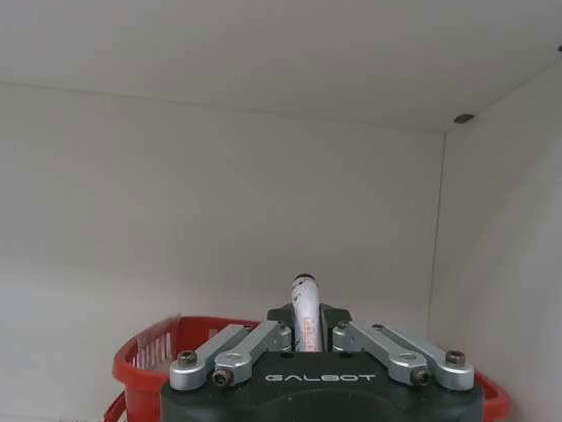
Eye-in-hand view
Give me the depth of the spot at 10,168. (Unit: m)
=> 0.419 m
What distance separates the spot at 156,246 from the camera? (Unit: m)
=> 0.417 m
What's the straight distance from the spot at 456,14 over to the spot at 44,360? (Unit: m)
=> 0.471 m
Would you say the spot at 44,360 or the spot at 456,14 is farther from the camera?
=> the spot at 44,360
How far off is the spot at 112,160 from whoever took this picture? (Unit: m)
=> 0.420 m
Tell me the distance from the camera to the spot at 163,174. (Unit: m)
=> 0.420 m
